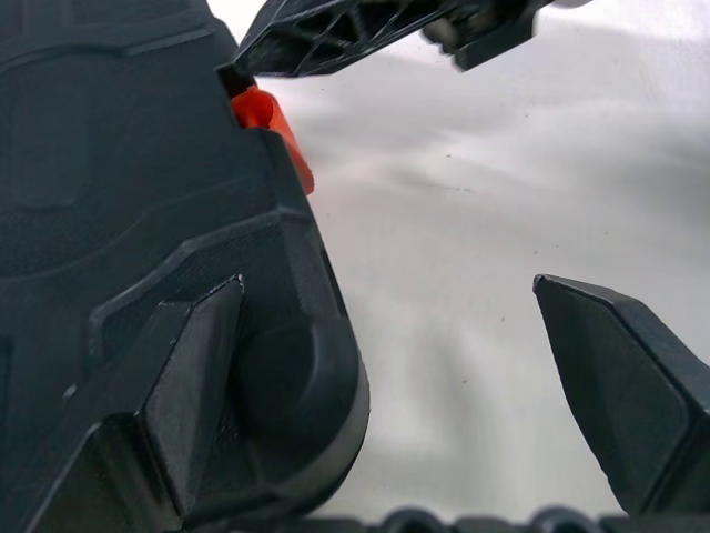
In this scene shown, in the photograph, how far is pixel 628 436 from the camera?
71 mm

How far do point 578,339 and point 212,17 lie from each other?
174 millimetres

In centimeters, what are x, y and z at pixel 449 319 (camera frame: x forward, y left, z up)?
(15.6, -3.4, -1.8)

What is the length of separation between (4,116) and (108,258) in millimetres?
79

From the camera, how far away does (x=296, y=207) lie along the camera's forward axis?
11.6cm

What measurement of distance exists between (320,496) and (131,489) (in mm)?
52

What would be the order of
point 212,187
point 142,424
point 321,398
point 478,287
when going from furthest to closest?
point 478,287
point 212,187
point 321,398
point 142,424

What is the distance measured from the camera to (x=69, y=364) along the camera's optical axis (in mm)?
94

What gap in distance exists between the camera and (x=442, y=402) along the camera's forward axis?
0.139 m

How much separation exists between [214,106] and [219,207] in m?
0.043

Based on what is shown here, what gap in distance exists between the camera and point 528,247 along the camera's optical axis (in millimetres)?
172

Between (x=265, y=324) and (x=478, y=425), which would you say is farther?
(x=478, y=425)

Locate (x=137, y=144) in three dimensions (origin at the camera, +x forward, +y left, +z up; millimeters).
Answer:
(131, 66, 37)

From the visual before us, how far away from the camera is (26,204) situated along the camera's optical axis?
0.396 feet

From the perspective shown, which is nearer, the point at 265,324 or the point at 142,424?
the point at 142,424

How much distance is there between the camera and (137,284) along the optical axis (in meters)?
0.104

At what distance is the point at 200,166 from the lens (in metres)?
0.124
